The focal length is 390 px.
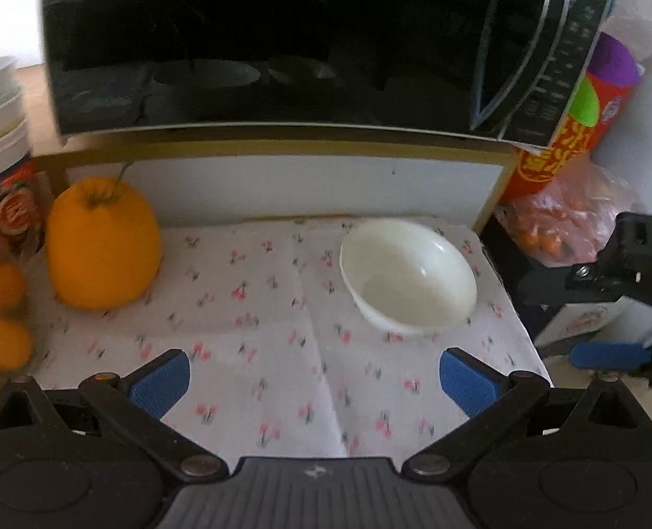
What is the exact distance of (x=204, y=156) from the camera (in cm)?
32.2

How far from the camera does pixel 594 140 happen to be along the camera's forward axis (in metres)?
0.548

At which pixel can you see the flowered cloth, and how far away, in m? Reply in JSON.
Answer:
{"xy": [265, 324], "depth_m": 0.296}

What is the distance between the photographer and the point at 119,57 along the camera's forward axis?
19.7 centimetres

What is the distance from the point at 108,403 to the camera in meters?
0.076

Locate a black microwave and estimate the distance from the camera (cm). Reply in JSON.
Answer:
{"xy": [292, 17], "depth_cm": 21.8}

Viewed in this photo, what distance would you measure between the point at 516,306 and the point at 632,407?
566 millimetres

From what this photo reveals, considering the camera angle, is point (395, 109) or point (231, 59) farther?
point (395, 109)

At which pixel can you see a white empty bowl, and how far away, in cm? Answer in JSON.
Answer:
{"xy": [409, 277], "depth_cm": 34.8}

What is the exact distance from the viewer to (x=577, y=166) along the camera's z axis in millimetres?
516

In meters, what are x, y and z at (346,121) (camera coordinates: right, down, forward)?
(0.016, -0.110, 0.285)

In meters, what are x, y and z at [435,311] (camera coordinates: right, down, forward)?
(0.095, 0.040, 0.325)

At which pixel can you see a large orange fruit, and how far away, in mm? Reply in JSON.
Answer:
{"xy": [103, 240], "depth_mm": 226}

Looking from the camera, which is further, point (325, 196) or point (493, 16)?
point (325, 196)

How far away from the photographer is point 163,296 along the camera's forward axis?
0.292m

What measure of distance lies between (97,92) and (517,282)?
0.603m

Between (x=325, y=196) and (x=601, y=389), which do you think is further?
(x=325, y=196)

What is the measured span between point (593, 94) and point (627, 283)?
0.342 meters

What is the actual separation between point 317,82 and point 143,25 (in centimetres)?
12.8

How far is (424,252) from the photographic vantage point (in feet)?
1.115

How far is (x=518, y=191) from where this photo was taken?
0.612 meters
